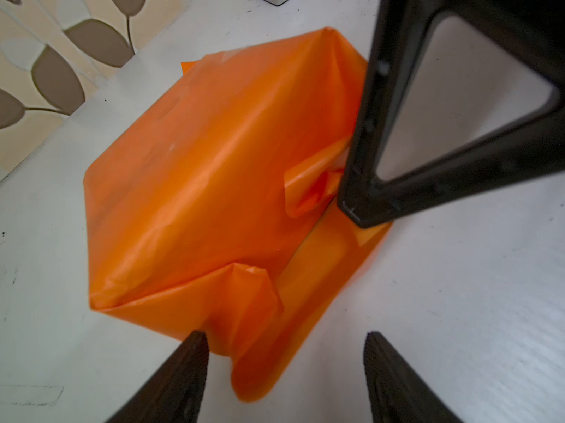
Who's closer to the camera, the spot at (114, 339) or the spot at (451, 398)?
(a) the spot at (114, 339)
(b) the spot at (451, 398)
(b)
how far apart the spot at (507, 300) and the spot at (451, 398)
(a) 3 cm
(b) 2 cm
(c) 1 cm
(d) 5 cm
(d)
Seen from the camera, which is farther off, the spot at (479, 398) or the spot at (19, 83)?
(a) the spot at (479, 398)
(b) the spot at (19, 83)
(b)
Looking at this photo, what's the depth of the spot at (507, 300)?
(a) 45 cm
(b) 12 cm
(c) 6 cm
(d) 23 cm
(b)
